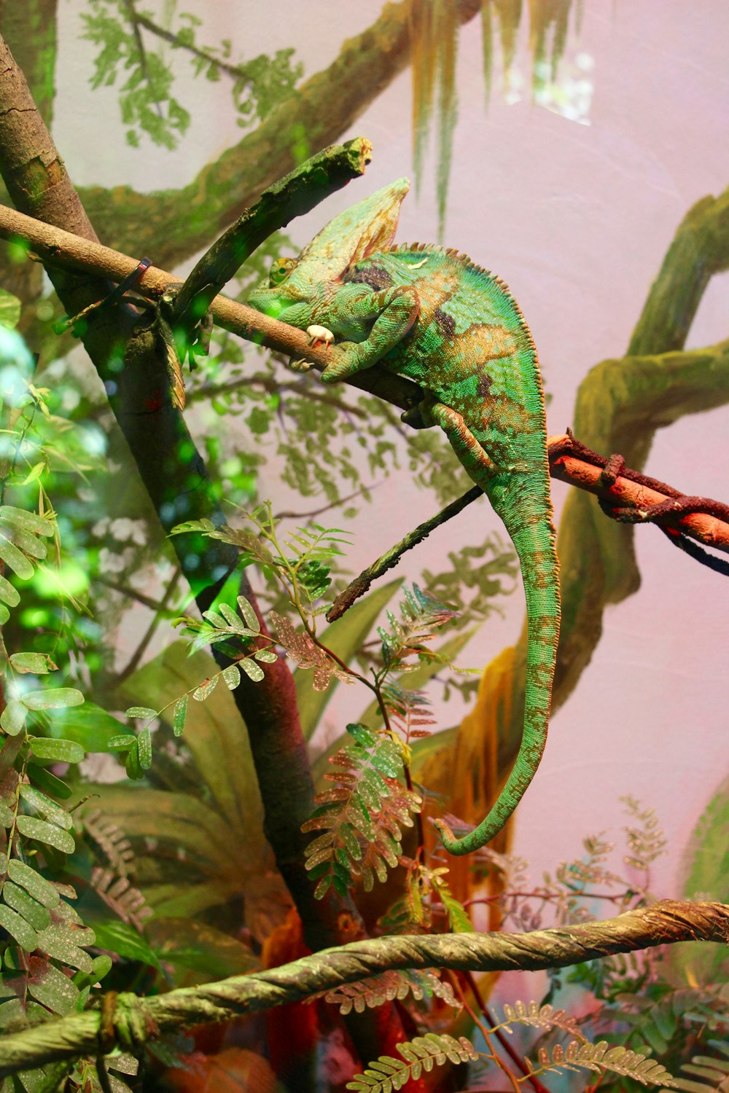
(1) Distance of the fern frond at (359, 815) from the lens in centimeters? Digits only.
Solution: 64.8
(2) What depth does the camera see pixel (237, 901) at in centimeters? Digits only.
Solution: 96.0
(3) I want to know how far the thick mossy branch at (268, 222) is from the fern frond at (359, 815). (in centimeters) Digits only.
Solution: 37.3
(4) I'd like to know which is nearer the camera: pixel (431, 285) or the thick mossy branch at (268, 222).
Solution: thick mossy branch at (268, 222)
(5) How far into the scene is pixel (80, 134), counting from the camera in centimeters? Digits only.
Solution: 95.7
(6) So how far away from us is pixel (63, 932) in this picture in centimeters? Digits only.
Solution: 53.4
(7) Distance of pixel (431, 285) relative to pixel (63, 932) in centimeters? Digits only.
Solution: 47.6
